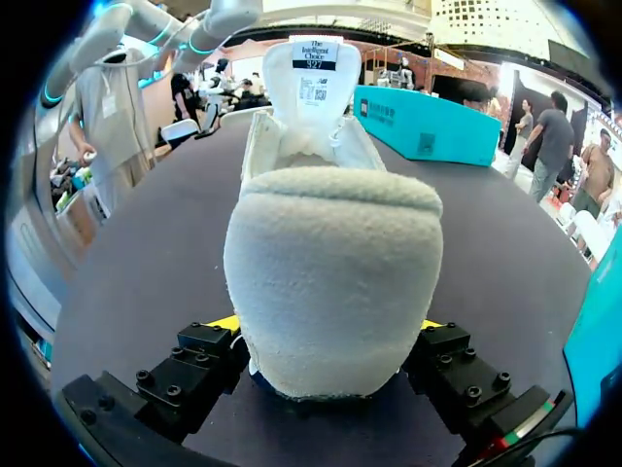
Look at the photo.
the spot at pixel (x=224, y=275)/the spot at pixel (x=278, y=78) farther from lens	spot at pixel (x=224, y=275)
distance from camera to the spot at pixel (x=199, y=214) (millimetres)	230
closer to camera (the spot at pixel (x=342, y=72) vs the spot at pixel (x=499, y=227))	spot at pixel (x=342, y=72)
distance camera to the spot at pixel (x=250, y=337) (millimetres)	66
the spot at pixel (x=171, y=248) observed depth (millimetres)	184
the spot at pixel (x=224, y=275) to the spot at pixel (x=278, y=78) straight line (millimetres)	170
